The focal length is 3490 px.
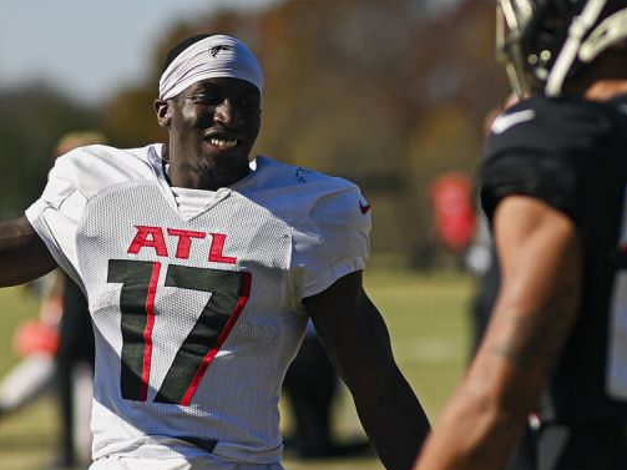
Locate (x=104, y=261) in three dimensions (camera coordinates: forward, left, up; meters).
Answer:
(7.92, 0.47, -0.06)

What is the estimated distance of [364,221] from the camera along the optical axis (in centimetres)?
813

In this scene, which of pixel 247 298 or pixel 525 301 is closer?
pixel 525 301

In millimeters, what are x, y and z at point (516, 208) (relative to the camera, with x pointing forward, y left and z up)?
(5337, -311, 40)

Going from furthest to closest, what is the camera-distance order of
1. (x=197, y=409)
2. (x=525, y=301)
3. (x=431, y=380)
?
1. (x=431, y=380)
2. (x=197, y=409)
3. (x=525, y=301)

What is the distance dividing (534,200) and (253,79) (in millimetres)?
3000

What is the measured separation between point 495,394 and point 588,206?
32cm

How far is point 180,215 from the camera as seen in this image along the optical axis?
789 centimetres

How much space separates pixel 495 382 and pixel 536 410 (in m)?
0.35

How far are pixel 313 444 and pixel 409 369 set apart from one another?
13.2 metres

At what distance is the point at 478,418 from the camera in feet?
17.4

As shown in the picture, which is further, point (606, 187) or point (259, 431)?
point (259, 431)

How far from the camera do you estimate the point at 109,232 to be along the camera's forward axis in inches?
312

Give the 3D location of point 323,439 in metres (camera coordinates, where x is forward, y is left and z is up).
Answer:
(26.56, -0.08, -1.56)

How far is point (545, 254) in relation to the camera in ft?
17.3

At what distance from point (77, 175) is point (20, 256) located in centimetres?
29

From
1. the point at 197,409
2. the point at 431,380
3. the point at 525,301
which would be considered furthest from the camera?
the point at 431,380

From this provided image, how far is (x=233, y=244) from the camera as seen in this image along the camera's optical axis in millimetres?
7788

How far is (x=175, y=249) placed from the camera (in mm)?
7820

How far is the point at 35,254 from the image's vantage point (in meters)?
8.32

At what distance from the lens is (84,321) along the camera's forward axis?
24.0 m

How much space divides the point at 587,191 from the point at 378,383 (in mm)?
2638

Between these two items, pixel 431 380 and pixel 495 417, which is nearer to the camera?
pixel 495 417
